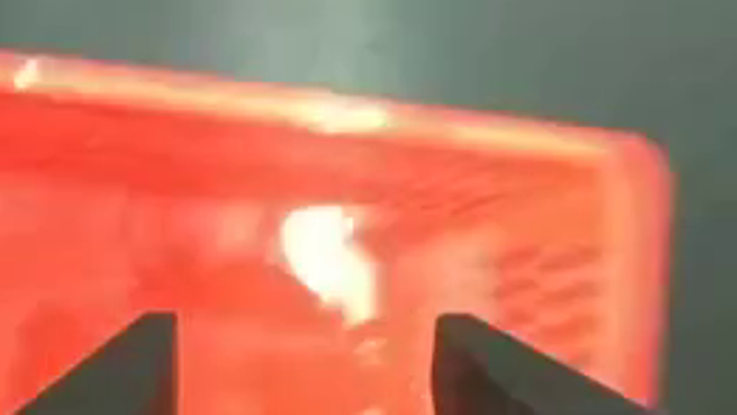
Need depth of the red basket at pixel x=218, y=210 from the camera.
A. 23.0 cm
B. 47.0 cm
A.
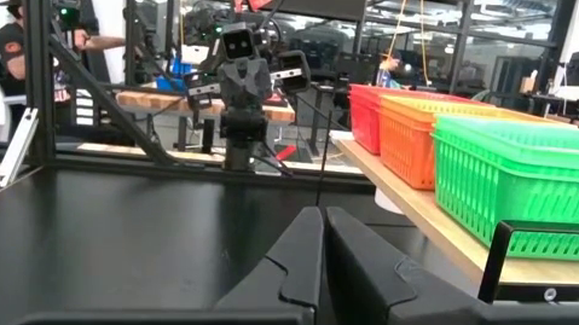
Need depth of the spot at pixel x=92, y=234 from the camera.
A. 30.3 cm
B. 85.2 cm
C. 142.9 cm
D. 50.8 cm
D.
